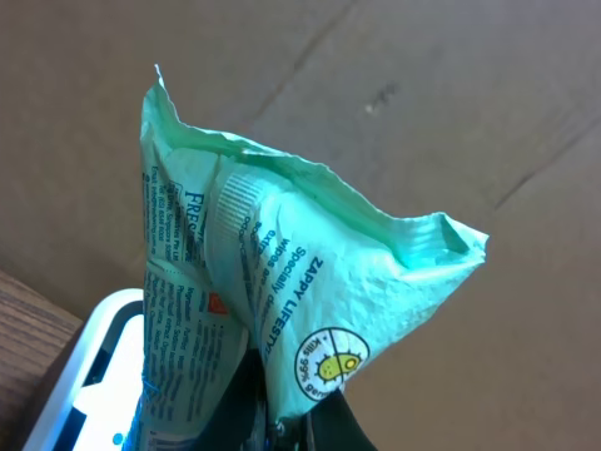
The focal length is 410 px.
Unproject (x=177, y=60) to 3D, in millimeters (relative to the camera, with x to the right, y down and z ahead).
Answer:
(-66, -88, 215)

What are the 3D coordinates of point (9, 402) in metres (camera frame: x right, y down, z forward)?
(-0.139, 0.085, 0.189)

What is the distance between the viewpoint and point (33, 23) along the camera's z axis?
20.9cm

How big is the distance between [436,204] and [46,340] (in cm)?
23.9

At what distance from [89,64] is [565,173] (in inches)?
10.92

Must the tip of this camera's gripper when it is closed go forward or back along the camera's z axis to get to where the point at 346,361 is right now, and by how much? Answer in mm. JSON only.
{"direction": "back", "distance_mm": 24}

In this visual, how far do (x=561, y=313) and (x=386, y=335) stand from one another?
0.263 m

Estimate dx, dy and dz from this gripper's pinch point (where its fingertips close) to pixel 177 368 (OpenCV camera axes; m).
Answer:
(-0.027, 0.000, 0.002)

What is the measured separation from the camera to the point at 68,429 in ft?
0.436

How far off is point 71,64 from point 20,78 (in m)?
0.031

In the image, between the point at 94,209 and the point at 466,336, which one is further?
the point at 466,336

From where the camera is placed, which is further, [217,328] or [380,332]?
[217,328]

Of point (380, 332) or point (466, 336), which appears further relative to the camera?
point (466, 336)

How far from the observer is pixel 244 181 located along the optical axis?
81mm

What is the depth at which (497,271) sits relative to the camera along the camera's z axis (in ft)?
0.865

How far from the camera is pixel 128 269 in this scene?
0.255 metres

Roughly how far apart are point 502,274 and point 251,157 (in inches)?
9.25

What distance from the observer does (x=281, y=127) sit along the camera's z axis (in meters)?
0.228

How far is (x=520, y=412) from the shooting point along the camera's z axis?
1.004 feet

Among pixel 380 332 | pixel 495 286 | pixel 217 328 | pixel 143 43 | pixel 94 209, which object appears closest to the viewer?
pixel 380 332

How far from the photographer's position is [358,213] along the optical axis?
77 mm

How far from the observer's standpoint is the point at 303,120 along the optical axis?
22.7 cm

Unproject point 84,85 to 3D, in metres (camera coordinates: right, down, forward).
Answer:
(-0.119, -0.077, 0.219)

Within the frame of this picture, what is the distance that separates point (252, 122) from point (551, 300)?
226mm

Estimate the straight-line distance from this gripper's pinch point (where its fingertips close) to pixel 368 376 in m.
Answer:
0.216

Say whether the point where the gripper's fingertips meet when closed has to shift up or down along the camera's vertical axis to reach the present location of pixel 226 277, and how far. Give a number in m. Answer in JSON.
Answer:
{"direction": "up", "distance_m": 0.024}

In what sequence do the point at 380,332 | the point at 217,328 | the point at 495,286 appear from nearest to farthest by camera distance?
1. the point at 380,332
2. the point at 217,328
3. the point at 495,286
